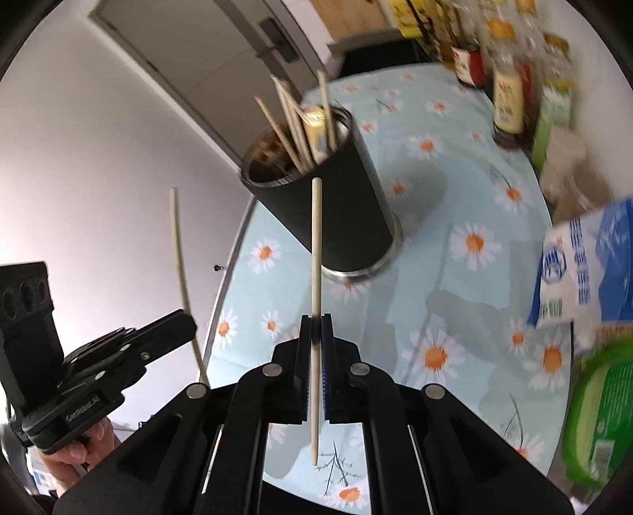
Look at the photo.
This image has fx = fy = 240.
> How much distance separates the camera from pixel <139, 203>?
That's 108.2 centimeters.
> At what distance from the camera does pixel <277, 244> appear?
Roughly 36.7 centimeters from the viewpoint.
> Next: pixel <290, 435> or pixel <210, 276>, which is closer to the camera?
Pixel <290, 435>, by the look of it.
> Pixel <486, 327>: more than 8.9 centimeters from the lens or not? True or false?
True.
